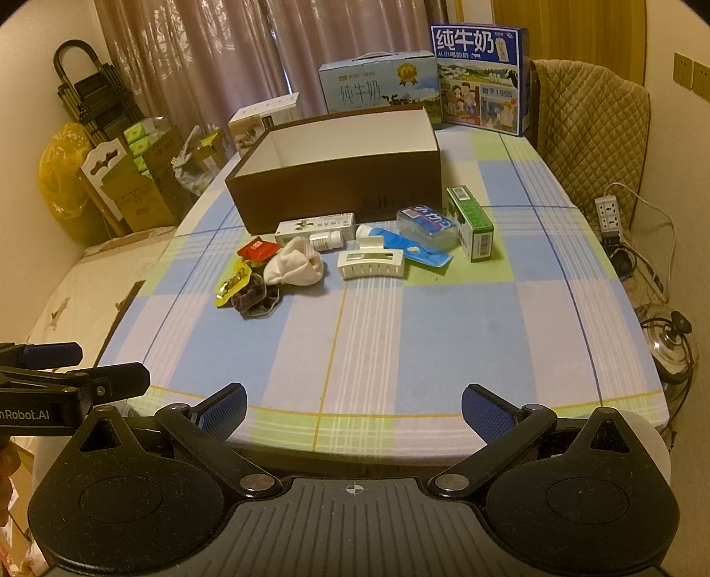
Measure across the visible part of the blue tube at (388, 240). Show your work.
Physical size ≈ 13.8 cm
Edge pixels: (357, 228), (446, 264)
Size in the image = √((446 − 357)² + (264 − 228)²) = 96 px
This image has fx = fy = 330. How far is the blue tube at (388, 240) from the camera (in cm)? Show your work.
Distance from the camera = focal length × physical size / size in the image = 330 × 13.8 / 96 = 47.4 cm
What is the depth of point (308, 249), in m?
0.44
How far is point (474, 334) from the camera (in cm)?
35.6
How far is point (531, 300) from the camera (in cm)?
36.9
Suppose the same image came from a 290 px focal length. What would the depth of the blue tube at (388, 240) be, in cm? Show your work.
Distance from the camera = focal length × physical size / size in the image = 290 × 13.8 / 96 = 41.7 cm
